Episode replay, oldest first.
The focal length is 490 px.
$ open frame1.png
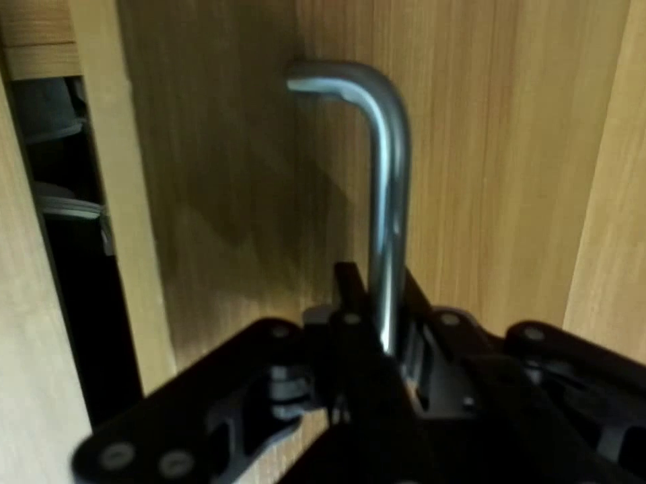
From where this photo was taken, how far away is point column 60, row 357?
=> Point column 60, row 357 lies at roughly 0.326 meters from the camera.
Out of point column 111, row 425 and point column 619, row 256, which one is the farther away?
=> Of point column 111, row 425 and point column 619, row 256, the more remote from the camera is point column 619, row 256.
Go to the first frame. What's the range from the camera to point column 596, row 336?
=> Point column 596, row 336 has a depth from the camera of 0.536 meters.
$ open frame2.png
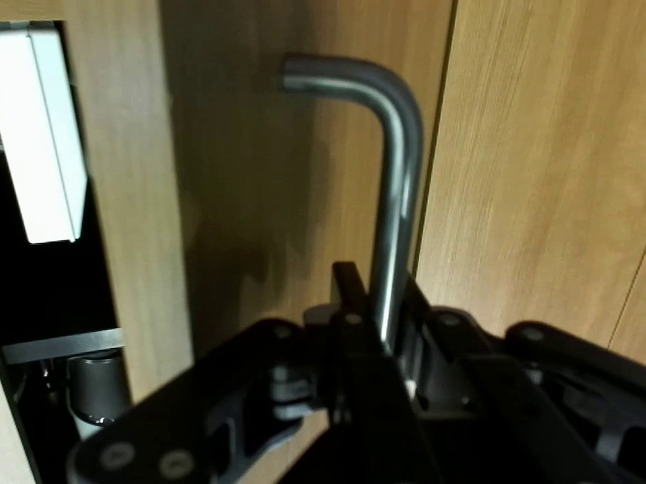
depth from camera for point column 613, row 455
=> The range from the camera to point column 613, row 455 is 0.109 meters.
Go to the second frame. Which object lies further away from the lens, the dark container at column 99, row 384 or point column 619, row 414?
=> In terms of distance to the camera, between the dark container at column 99, row 384 and point column 619, row 414 the larger belongs to the dark container at column 99, row 384.
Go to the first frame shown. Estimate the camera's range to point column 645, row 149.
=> The distance from the camera to point column 645, row 149 is 0.465 meters.
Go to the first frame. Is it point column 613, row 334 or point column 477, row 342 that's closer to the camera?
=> Between point column 613, row 334 and point column 477, row 342, the one that comes first in depth is point column 477, row 342.
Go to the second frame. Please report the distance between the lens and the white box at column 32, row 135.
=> The camera depth at the white box at column 32, row 135 is 0.408 meters.
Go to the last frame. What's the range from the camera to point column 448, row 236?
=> Point column 448, row 236 is at a depth of 0.562 meters.
